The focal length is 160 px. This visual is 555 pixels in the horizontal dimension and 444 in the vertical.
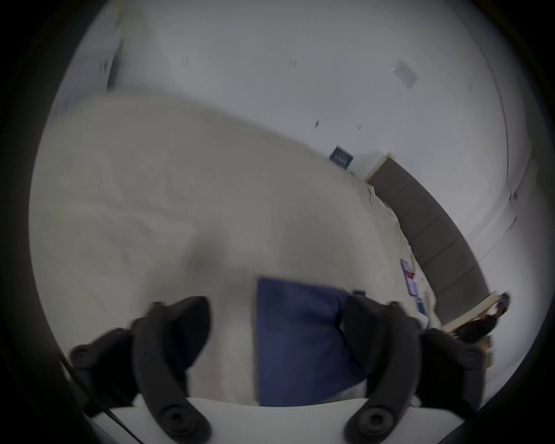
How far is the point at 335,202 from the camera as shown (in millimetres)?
551

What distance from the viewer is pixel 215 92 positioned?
2.480ft

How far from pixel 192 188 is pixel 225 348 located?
0.27 metres

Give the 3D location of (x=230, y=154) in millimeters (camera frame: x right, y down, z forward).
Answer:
(-135, -193, 425)

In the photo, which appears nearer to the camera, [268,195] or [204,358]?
[204,358]

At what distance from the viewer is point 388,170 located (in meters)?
0.97

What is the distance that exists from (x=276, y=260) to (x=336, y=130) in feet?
3.51

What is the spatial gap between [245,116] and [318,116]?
0.47 meters

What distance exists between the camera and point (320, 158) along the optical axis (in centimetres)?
91.1

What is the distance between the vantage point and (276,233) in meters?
0.31

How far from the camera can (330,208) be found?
0.50 meters

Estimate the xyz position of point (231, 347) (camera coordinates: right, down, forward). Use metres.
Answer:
(-0.055, 0.148, 0.153)

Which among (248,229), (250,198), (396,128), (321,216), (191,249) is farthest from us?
(396,128)

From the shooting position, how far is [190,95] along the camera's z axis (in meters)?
0.74

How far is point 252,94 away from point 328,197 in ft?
2.64

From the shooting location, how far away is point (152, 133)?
12.64 inches

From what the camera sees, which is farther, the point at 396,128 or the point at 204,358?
the point at 396,128

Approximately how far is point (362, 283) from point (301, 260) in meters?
0.19

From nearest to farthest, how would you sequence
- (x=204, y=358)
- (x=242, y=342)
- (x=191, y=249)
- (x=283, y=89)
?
(x=204, y=358)
(x=242, y=342)
(x=191, y=249)
(x=283, y=89)

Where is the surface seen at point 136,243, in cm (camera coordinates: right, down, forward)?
(-18.9, 2.8, 16.5)

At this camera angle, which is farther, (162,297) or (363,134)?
(363,134)

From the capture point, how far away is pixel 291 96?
0.81 metres

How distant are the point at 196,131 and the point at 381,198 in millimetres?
1102
